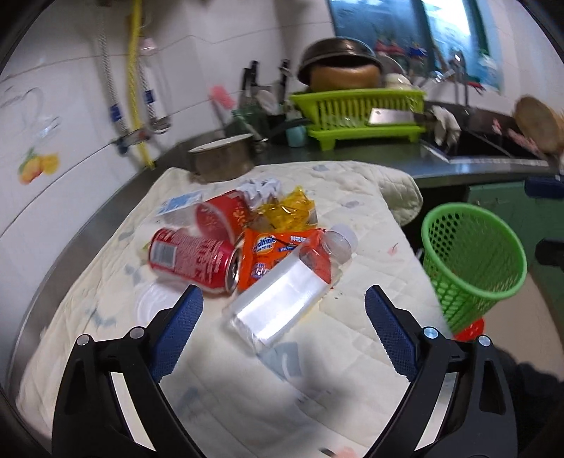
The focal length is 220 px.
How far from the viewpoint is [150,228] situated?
304 millimetres

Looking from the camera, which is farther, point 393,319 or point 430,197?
point 430,197

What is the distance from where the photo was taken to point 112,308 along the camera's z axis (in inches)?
9.99

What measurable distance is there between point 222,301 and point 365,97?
1.956ft

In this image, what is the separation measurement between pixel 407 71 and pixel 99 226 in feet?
3.992

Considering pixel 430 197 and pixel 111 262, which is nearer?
pixel 111 262

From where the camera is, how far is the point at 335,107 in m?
0.523

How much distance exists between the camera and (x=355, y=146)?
1.984ft

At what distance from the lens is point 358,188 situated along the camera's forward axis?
0.382m

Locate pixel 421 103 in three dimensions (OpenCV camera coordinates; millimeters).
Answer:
(424, -384, 491)

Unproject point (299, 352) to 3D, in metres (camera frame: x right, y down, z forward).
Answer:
(0.015, 0.119, 0.183)

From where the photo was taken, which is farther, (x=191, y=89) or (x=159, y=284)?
(x=191, y=89)

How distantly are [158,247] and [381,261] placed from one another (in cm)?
27.1

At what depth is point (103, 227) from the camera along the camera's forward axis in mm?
320

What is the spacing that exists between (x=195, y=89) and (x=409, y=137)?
703 millimetres

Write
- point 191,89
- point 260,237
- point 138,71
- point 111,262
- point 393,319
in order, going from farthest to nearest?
point 191,89
point 138,71
point 111,262
point 260,237
point 393,319

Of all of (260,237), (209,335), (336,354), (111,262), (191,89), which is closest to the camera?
(336,354)

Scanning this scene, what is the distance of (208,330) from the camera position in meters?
0.218

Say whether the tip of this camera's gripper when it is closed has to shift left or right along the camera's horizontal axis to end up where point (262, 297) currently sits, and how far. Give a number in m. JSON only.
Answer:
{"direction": "left", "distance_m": 0.023}

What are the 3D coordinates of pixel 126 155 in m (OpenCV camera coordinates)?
(-0.393, -0.180, 0.414)

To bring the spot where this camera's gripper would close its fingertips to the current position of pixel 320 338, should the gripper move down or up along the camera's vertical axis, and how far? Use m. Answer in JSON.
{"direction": "down", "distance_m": 0.073}

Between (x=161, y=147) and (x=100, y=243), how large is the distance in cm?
39.0

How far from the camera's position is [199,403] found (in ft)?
0.480

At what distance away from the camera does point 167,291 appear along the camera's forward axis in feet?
0.890

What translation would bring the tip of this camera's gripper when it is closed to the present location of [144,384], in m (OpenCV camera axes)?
(-0.041, 0.012, -0.089)

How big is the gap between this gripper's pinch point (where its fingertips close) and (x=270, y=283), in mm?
105

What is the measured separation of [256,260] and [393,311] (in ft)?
0.623
